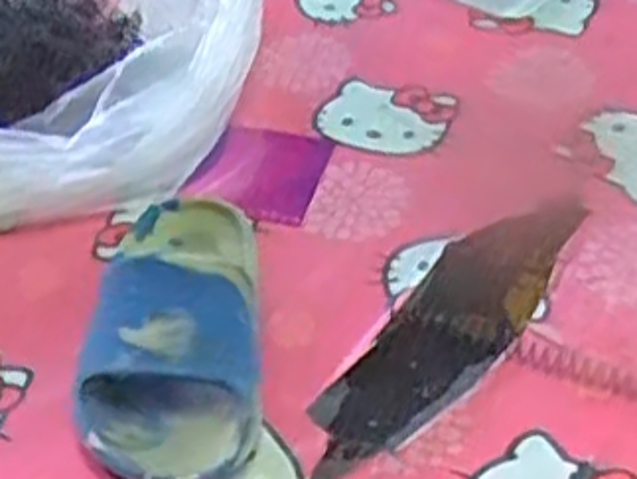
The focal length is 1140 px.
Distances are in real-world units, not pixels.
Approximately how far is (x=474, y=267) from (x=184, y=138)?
0.170 metres

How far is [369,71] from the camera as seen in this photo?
764 mm

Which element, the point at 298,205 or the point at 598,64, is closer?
the point at 298,205

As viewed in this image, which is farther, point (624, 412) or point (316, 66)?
point (316, 66)

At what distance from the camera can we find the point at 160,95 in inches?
24.55

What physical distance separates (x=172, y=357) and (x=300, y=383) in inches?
2.85

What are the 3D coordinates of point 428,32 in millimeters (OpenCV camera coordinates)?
(75, -141, 781)

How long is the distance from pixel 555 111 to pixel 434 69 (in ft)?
0.276

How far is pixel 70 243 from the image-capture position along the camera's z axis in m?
0.625

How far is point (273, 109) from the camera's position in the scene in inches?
29.35

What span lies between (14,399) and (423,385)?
7.71 inches

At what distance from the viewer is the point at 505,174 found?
0.664 m

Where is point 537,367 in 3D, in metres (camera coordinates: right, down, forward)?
(0.102, 0.060, 0.550)

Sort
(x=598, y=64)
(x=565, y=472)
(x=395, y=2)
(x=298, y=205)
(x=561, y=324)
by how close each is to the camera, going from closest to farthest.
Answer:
1. (x=565, y=472)
2. (x=561, y=324)
3. (x=298, y=205)
4. (x=598, y=64)
5. (x=395, y=2)

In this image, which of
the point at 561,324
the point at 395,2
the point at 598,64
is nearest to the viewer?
the point at 561,324

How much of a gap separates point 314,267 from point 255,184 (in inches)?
2.77

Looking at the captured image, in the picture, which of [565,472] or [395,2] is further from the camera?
[395,2]

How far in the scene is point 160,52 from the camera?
65.1 cm

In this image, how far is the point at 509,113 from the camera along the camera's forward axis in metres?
0.705

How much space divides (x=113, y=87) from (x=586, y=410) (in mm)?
310

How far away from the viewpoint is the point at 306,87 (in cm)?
75.3

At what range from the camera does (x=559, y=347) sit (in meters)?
0.557

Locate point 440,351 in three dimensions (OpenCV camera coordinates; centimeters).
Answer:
(5.9, 5.5, 57.0)
